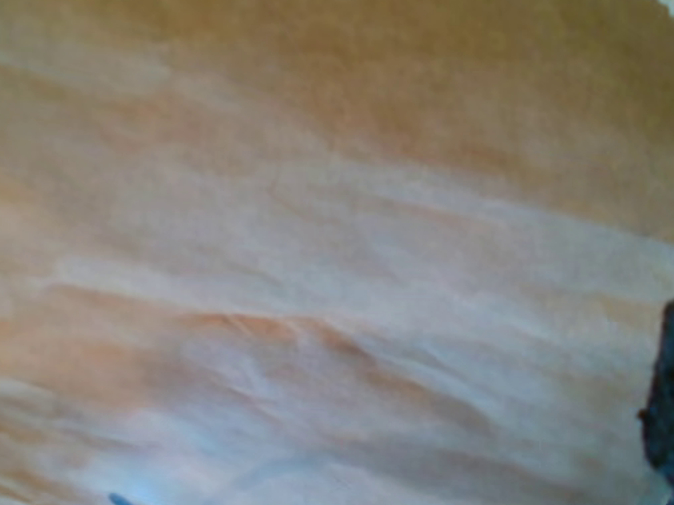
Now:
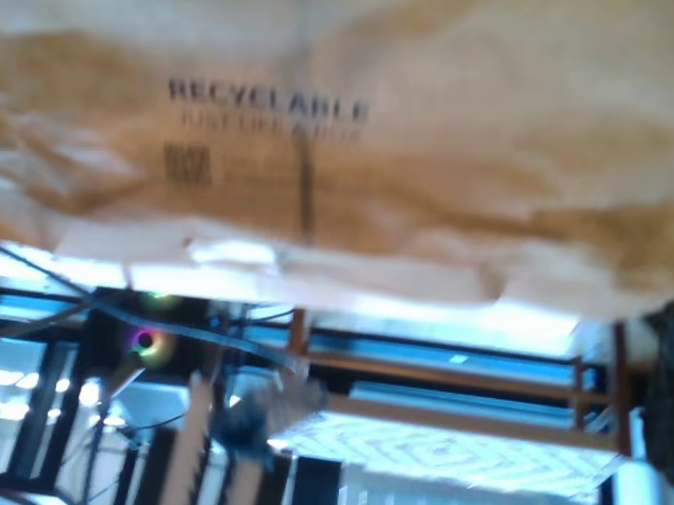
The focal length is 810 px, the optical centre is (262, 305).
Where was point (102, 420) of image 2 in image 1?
out of view
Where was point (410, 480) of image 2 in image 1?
out of view
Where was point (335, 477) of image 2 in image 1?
out of view
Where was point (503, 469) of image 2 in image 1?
out of view
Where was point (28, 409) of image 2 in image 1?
out of view
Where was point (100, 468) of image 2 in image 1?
out of view
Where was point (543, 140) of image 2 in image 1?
out of view
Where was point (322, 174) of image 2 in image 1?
out of view
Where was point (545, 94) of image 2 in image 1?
out of view
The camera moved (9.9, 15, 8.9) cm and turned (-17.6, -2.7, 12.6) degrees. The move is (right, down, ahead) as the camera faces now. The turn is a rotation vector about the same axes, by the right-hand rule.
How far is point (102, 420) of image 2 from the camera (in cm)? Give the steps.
In image 1: out of view, so can't triangulate
Estimated depth ≈ 197.6 cm
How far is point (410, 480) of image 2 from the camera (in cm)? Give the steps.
In image 1: out of view, so can't triangulate
Estimated depth ≈ 292.3 cm
